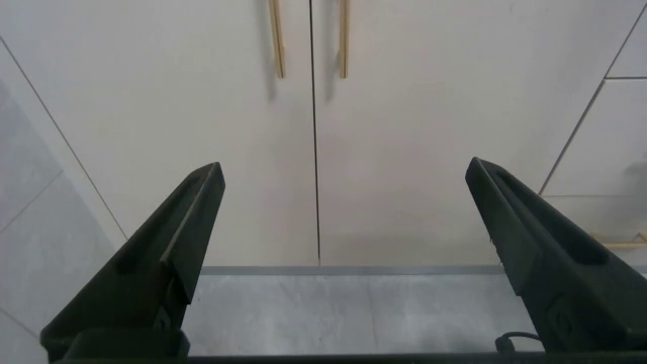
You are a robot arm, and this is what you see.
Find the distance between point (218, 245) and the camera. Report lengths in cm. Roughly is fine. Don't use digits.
Sixty-six centimetres
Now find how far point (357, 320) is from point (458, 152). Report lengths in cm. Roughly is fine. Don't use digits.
Forty-five centimetres
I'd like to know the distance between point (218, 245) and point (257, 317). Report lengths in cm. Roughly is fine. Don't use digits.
Twenty-two centimetres
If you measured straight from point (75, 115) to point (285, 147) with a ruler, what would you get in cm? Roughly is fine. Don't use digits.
Thirty centimetres
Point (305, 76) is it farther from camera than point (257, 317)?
No
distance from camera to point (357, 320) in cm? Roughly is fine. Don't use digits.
Seventy-five centimetres
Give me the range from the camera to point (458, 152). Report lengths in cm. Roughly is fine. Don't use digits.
Fifty-two centimetres
